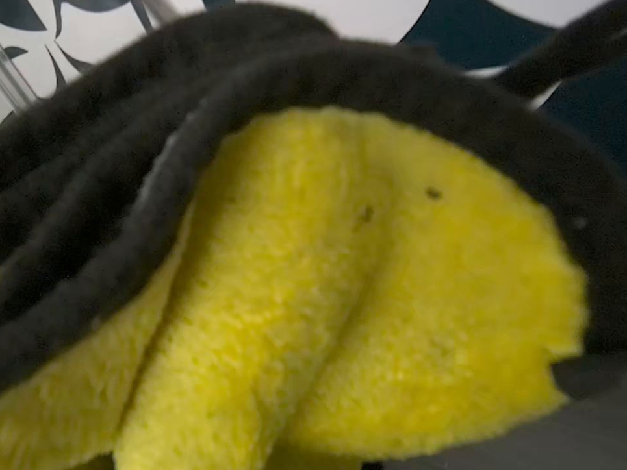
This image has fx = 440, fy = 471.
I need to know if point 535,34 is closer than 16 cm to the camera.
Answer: nope
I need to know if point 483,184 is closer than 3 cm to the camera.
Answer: nope
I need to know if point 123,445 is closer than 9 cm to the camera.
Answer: yep
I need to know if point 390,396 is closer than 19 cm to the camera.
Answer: yep
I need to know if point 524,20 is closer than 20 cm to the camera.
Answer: nope
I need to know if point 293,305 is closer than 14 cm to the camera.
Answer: yep
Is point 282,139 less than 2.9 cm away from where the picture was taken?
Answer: nope
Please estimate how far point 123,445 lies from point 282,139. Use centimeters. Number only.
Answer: 5.1
